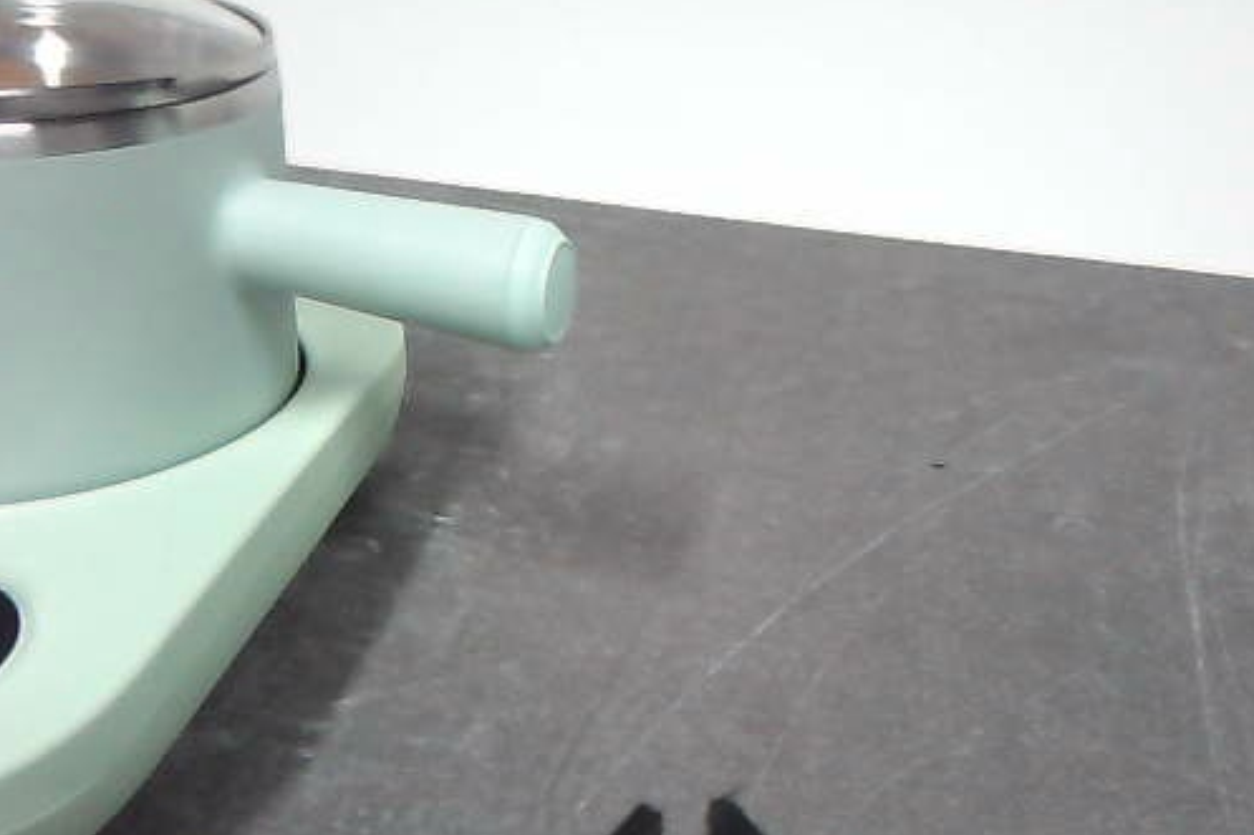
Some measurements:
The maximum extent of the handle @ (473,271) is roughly 86 millimeters.
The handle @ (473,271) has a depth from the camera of 267 millimeters.
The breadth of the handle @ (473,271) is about 28 millimeters.
